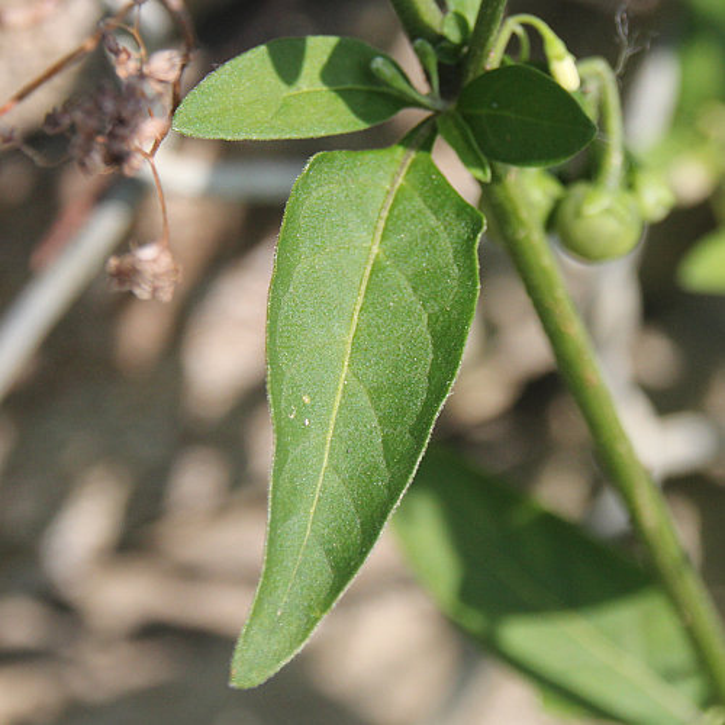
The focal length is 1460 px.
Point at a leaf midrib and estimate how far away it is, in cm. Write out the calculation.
Position in the image: (347, 360)
Edges: (282, 612), (408, 151)
Apparent size = sqrt((408 - 282)**2 + (612 - 151)**2) = 478 px
Actual size ~ 3.2 cm
Distance = focal length * actual size / apparent size = 1460 * 3.2 / 478 = 9.8 cm
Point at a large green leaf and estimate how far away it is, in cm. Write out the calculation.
Position in the image: (354, 373)
Edges: (258, 682), (402, 147)
Apparent size = sqrt((402 - 258)**2 + (682 - 147)**2) = 554 px
Actual size ~ 3.6 cm
Distance = focal length * actual size / apparent size = 1460 * 3.6 / 554 = 9.5 cm
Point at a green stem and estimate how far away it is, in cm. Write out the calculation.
Position in the image: (608, 121)
Edges: (599, 58), (616, 187)
Apparent size = sqrt((616 - 599)**2 + (187 - 58)**2) = 130 px
Actual size ~ 1.0 cm
Distance = focal length * actual size / apparent size = 1460 * 1.0 / 130 = 11.2 cm
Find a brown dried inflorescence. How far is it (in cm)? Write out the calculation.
Position in the image: (121, 112)
Edges: (77, 163), (171, 51)
Apparent size = sqrt((171 - 77)**2 + (163 - 51)**2) = 146 px
Actual size ~ 1.1 cm
Distance = focal length * actual size / apparent size = 1460 * 1.1 / 146 = 11.0 cm
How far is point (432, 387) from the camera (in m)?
0.09
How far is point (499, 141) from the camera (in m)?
0.10
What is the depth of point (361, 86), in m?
0.10
